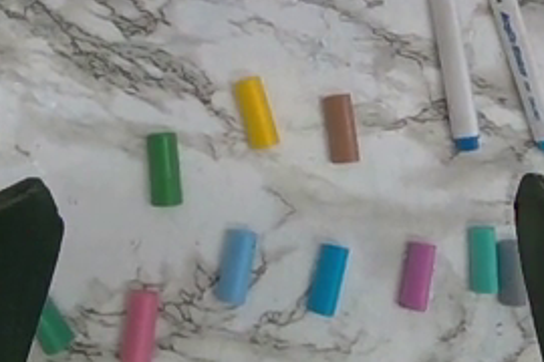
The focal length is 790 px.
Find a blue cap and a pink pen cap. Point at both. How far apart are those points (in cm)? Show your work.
Blue cap: at (238, 246), depth ≈ 33.4 cm
Pink pen cap: at (422, 254), depth ≈ 36.1 cm
Offset across the image ≈ 8.1 cm
Depth offset = 36.1 - 33.4 = 2.7 cm
Straight-line distance = sqrt(offset across the image^2 + depth offset^2) = sqrt(8.1^2 + 2.7^2) = 8.5 cm
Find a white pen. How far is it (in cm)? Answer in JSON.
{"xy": [510, 29], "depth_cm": 37.8}
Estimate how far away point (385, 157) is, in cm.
36.5
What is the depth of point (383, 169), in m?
0.36
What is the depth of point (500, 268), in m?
0.38
